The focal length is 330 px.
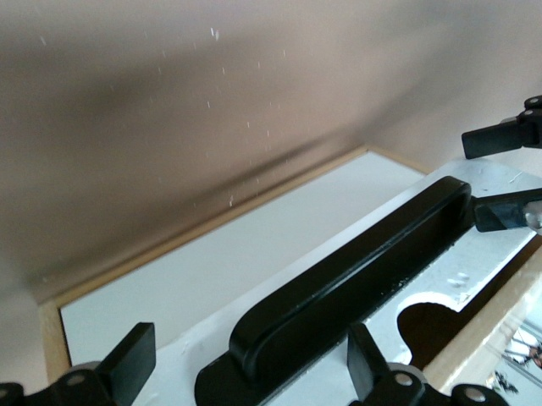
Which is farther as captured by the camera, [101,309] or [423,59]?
[423,59]

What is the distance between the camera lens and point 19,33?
171 millimetres

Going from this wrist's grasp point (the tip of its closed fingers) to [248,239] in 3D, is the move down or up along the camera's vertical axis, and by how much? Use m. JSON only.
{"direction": "up", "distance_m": 0.033}

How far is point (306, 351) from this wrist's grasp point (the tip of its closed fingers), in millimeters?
33

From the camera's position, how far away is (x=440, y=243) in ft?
0.757

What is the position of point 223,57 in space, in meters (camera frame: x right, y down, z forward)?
(-0.038, -0.111, 0.243)

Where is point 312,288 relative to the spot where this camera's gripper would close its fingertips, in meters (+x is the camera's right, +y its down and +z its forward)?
(0.031, -0.019, 0.009)

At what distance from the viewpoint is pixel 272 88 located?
28.2cm

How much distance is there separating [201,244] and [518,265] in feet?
0.818

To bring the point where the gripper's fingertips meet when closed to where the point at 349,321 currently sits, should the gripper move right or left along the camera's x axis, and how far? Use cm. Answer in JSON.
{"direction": "right", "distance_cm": 5.4}

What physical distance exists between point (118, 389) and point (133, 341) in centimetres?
1.9

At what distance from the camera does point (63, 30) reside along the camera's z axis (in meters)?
0.181

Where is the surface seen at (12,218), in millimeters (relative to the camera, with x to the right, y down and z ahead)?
(-164, 8, 204)

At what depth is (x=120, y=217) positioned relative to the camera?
0.250m

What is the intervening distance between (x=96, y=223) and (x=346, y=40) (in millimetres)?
270

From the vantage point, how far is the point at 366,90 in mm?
356

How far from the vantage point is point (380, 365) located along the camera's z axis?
0.113 metres

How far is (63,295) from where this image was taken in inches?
9.79

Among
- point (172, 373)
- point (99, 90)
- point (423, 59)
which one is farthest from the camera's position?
point (423, 59)

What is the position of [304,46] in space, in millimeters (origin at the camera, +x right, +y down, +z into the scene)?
(27, -138, 282)

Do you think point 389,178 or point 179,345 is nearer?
point 179,345

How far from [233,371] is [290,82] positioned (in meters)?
0.234

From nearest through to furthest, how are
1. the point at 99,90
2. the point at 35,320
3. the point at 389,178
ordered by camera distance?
the point at 99,90
the point at 35,320
the point at 389,178

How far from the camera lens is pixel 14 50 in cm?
17.3

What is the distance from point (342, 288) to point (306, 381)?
0.051m

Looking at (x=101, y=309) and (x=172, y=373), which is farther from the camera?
(x=101, y=309)

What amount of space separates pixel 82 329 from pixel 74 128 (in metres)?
0.141
